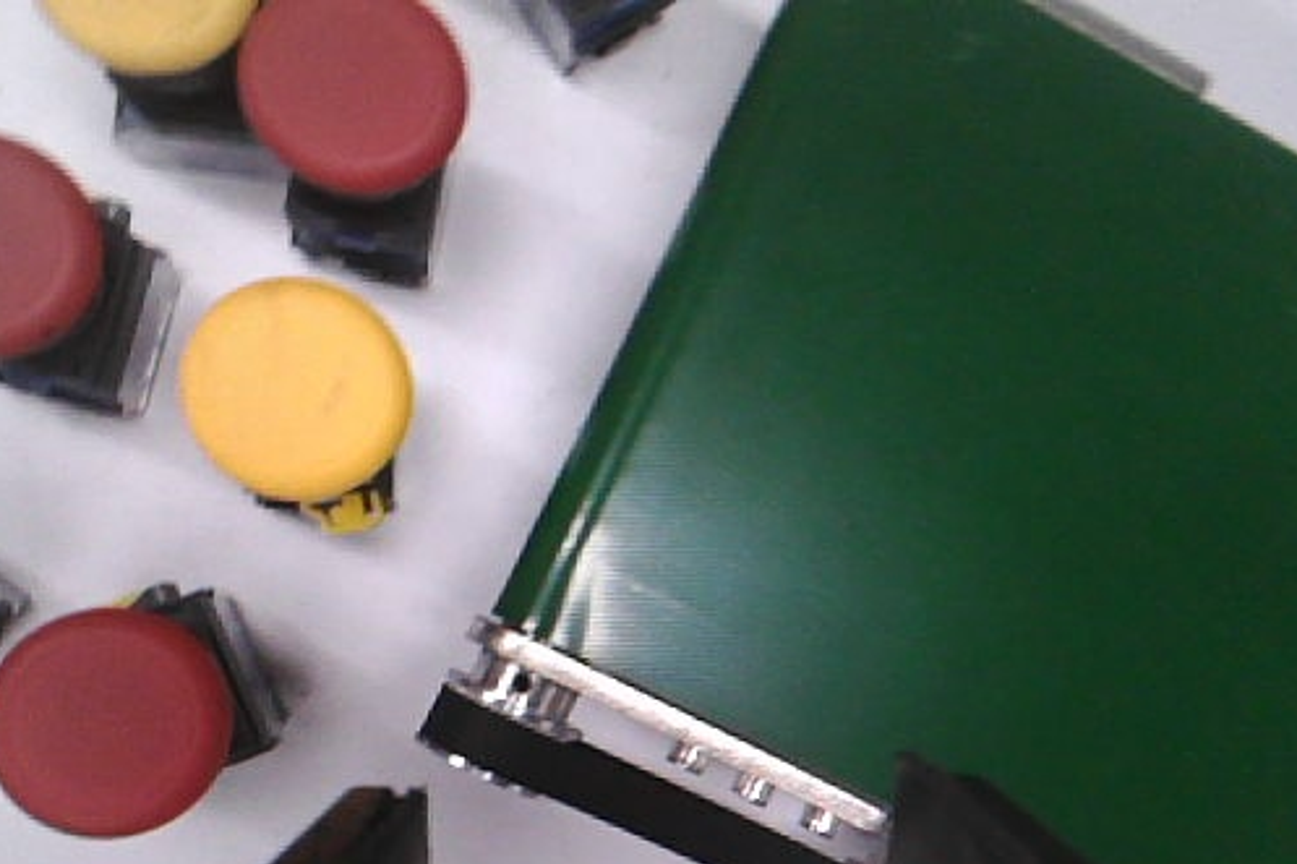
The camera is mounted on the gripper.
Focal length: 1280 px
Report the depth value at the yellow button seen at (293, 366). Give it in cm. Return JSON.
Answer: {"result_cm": 21.7}
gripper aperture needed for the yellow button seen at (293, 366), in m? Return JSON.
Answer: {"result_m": 0.038}
